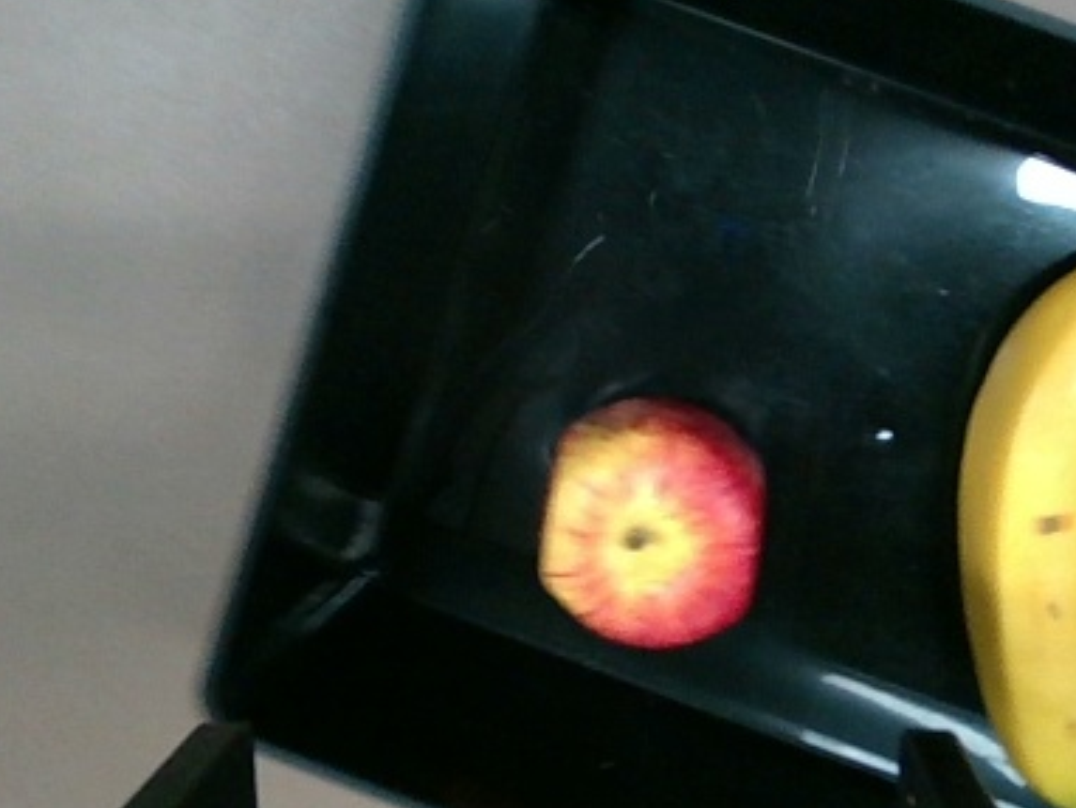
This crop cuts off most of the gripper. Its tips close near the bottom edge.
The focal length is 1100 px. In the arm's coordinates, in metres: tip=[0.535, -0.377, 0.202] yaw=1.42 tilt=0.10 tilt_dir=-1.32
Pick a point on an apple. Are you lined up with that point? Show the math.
Apple: at (657, 527)
Spot straight below the gripper: (654, 533)
Offset right in the image ≈ 0.002 m
Offset up in the image ≈ 0.002 m
Image right, in the arm's axes = (cos(yaw), sin(yaw)) = (cos(1.42), sin(1.42)) = (0.150, 0.989)
Image up, in the arm's axes = (-sin(yaw), cos(yaw)) = (-0.989, 0.150)
Move = offset right × image right + offset up × image up = 0.002 × (0.150, 0.989) + 0.002 × (-0.989, 0.150) = (-0.002, 0.002) m
Target = tip + move = (0.535, -0.377) + (-0.002, 0.002) = (0.533, -0.375) m
Length of the move = √((-0.002)² + 0.002²) = 0.003 m
Lined up (within 0.02 m)? 0.003 < 0.02, so yes
